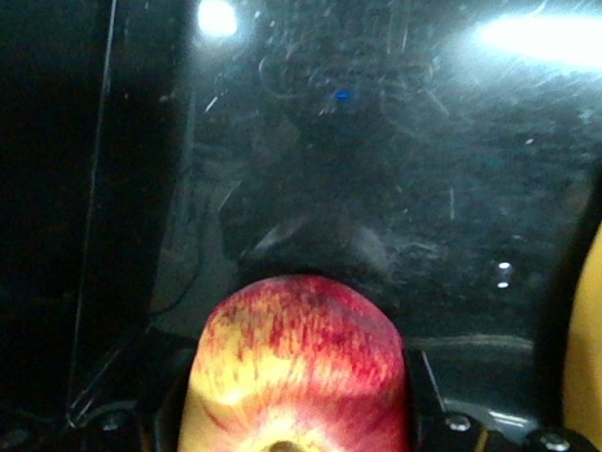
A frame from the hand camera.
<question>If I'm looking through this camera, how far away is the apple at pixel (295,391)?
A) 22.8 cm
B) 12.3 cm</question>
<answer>B</answer>
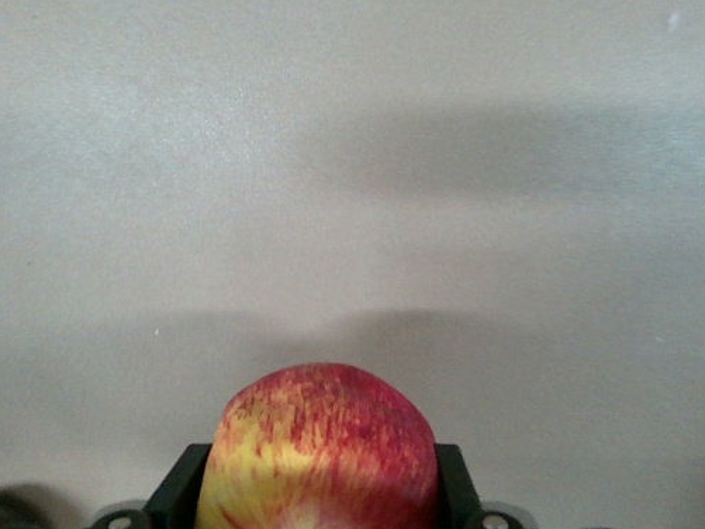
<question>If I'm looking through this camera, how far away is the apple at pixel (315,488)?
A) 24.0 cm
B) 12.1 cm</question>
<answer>B</answer>
